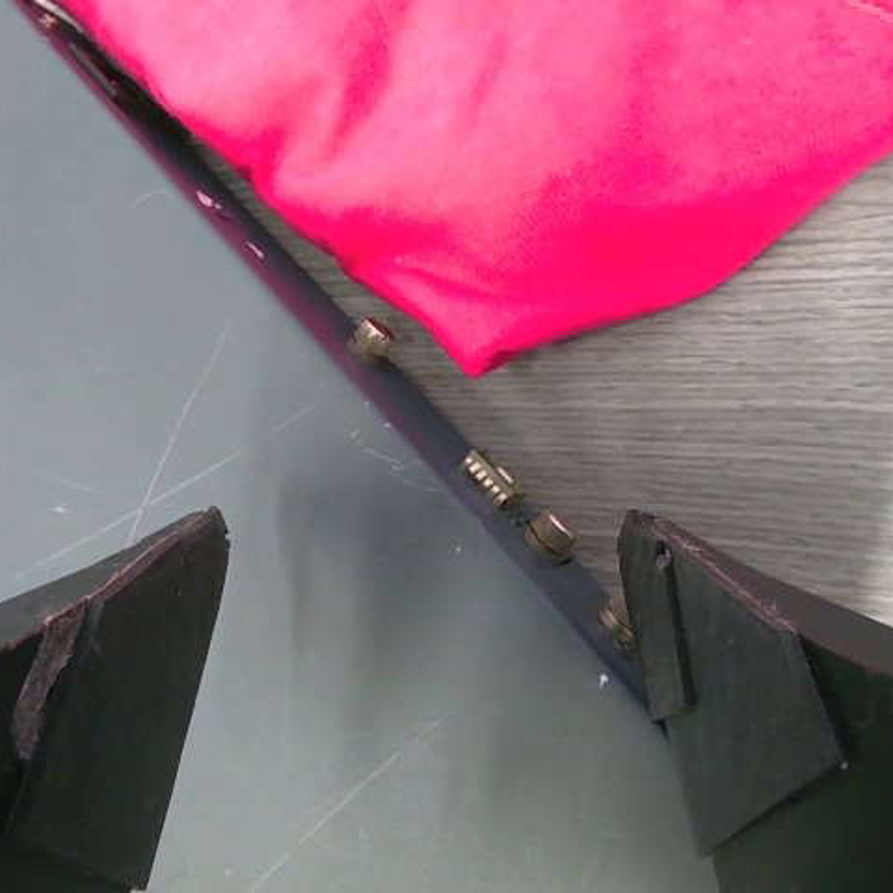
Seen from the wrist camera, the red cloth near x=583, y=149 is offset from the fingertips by 37mm to the right.
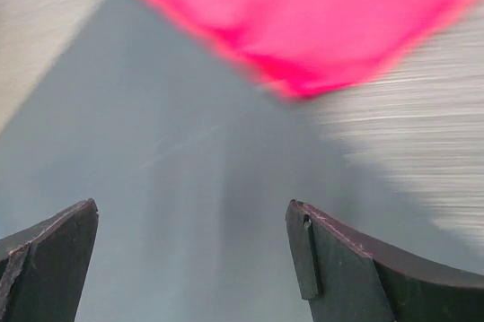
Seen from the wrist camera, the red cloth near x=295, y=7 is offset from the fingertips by 85mm to the right.
